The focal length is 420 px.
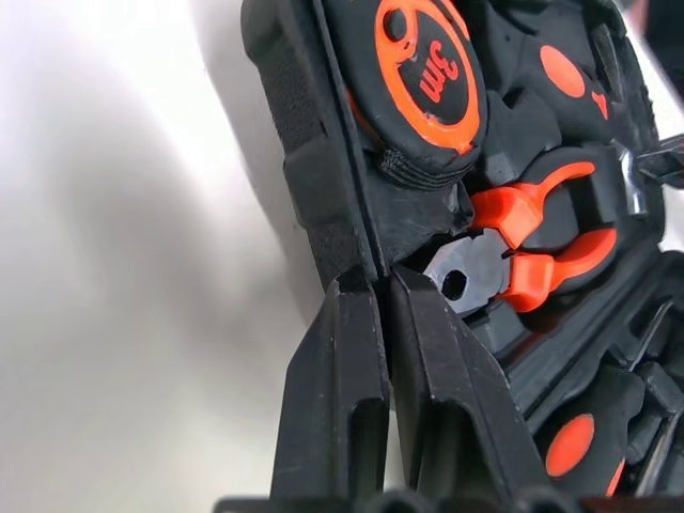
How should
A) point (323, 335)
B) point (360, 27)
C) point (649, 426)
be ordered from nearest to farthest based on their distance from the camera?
point (323, 335) → point (360, 27) → point (649, 426)

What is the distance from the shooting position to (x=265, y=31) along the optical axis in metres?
0.093

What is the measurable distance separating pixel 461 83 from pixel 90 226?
103 millimetres

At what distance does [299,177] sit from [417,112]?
0.034 m

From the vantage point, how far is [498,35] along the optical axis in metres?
0.148

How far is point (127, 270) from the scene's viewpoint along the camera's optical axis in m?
0.100

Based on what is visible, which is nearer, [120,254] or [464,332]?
[464,332]

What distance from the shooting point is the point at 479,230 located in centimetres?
12.8

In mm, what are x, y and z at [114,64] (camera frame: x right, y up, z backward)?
(-58, 49, -107)

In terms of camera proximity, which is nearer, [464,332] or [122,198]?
[464,332]

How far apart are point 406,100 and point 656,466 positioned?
0.177 meters

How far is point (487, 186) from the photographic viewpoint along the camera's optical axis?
0.140m

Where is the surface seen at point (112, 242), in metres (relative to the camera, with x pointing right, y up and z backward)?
(-0.054, 0.004, -0.099)

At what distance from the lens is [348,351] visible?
0.215ft

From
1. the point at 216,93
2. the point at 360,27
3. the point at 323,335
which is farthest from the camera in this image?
the point at 216,93

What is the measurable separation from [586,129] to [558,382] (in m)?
0.102

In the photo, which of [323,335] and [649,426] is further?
[649,426]

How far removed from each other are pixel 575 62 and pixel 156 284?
18.7 centimetres

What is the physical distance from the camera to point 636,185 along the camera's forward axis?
19.7 centimetres

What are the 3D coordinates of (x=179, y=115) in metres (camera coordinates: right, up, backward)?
(-0.044, 0.039, -0.114)

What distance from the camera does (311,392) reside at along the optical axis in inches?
2.43

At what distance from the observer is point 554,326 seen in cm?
14.5

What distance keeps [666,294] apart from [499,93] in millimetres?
137
